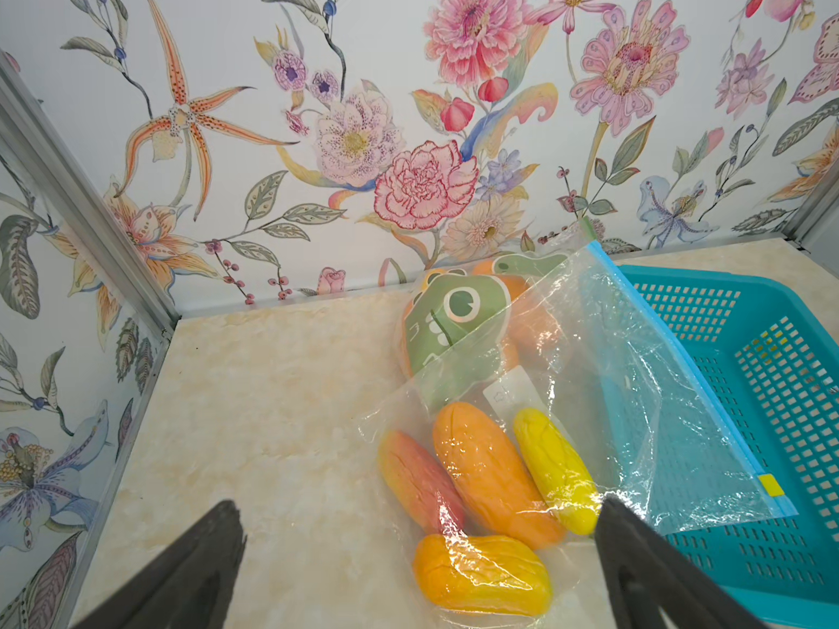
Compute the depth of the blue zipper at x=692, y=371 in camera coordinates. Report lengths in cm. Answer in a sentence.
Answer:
I'd estimate 32.0 centimetres.
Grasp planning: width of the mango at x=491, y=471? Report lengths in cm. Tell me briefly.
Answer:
Maybe 6.6 centimetres.
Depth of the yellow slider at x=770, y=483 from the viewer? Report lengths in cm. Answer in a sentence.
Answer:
Its depth is about 26.4 centimetres.
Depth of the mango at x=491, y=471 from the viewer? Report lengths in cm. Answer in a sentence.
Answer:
The camera is 34.8 centimetres from the mango at x=491, y=471.
